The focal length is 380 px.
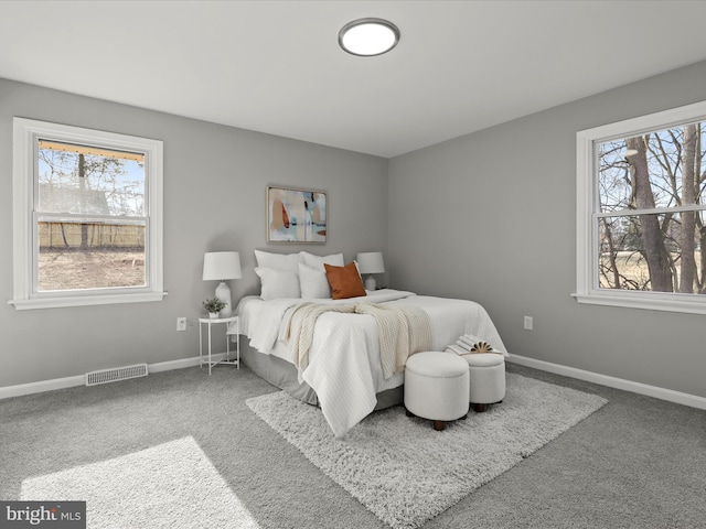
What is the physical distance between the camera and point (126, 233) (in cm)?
361

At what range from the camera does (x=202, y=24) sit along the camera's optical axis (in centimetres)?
232

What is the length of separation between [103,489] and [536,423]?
8.22ft

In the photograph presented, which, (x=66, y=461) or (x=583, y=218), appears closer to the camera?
(x=66, y=461)

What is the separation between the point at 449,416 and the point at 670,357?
193 centimetres

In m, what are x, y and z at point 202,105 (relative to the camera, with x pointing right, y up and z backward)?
(-1.39, 1.47, -3.54)

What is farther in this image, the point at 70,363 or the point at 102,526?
the point at 70,363

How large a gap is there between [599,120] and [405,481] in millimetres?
3302

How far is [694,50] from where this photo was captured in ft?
8.64

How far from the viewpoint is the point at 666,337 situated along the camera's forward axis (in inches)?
118

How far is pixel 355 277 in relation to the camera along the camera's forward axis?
161 inches

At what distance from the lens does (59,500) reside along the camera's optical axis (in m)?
1.76

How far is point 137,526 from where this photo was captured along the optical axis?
5.30 ft

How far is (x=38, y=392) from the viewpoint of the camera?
313 cm

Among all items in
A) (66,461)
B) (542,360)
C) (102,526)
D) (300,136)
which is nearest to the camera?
(102,526)

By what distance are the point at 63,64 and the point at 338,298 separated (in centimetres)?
288

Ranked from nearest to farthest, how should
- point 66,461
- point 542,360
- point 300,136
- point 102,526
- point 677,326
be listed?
point 102,526
point 66,461
point 677,326
point 542,360
point 300,136

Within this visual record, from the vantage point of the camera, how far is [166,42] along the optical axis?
8.20 ft

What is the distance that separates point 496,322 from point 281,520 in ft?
10.4

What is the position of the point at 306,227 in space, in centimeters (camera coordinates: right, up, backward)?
(-57, 45, -469)

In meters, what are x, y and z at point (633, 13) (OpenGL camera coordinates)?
(1.63, 1.46, -2.23)

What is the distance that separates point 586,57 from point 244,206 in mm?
3320

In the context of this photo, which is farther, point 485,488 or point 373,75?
point 373,75
